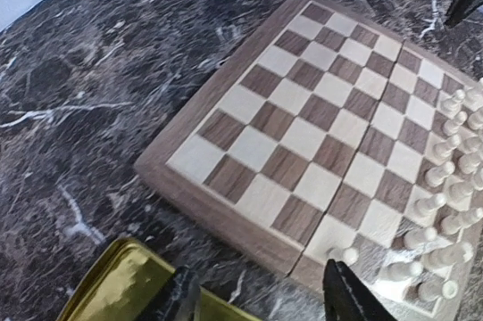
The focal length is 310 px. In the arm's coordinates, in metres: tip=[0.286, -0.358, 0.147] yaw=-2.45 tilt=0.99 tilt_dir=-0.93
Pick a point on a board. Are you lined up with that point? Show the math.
Board: pixel (299, 157)
Where the gripper would land if lowered straight down: (248, 285)
Gap right in the picture ≈ 0.039 m
Gap up in the picture ≈ 0.096 m
Picture right, in the arm's axes = (cos(yaw), sin(yaw)) = (cos(-2.45), sin(-2.45)) = (-0.770, -0.638)
Picture up, in the arm's axes = (-sin(yaw), cos(yaw)) = (0.638, -0.770)
Move = gap right × picture right + gap up × picture up = 0.039 × (-0.770, -0.638) + 0.096 × (0.638, -0.770) = (0.031, -0.099) m
Goal = tip + move = (0.286, -0.358) + (0.031, -0.099) = (0.317, -0.457) m
Length of the move = √(0.031² + (-0.099)²) = 0.104 m
Lined up (within 0.02 m)? 0.104 ≥ 0.02, so no
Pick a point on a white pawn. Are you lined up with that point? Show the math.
White pawn: pixel (436, 175)
Where the gripper would land if lowered straight down: (248, 285)
Gap right in the picture ≈ 0.156 m
Gap up in the picture ≈ 0.072 m
Picture right, in the arm's axes = (cos(yaw), sin(yaw)) = (cos(-2.45), sin(-2.45)) = (-0.770, -0.638)
Picture up, in the arm's axes = (-sin(yaw), cos(yaw)) = (0.638, -0.770)
Move = gap right × picture right + gap up × picture up = 0.156 × (-0.770, -0.638) + 0.072 × (0.638, -0.770) = (-0.074, -0.155) m
Goal = tip + move = (0.286, -0.358) + (-0.074, -0.155) = (0.212, -0.513) m
Length of the move = √((-0.074)² + (-0.155)²) = 0.172 m
Lined up (within 0.02 m)? 0.172 ≥ 0.02, so no
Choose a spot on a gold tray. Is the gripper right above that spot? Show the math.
Gold tray: pixel (129, 275)
Where the gripper would land if lowered straight down: (248, 285)
Gap right in the picture ≈ -0.092 m
Gap up in the picture ≈ 0.002 m
Picture right, in the arm's axes = (cos(yaw), sin(yaw)) = (cos(-2.45), sin(-2.45)) = (-0.770, -0.638)
Picture up, in the arm's axes = (-sin(yaw), cos(yaw)) = (0.638, -0.770)
Move = gap right × picture right + gap up × picture up = -0.092 × (-0.770, -0.638) + 0.002 × (0.638, -0.770) = (0.072, 0.057) m
Goal = tip + move = (0.286, -0.358) + (0.072, 0.057) = (0.358, -0.301) m
Length of the move = √(0.072² + 0.057²) = 0.092 m
Lined up (within 0.02 m)? 0.092 ≥ 0.02, so no
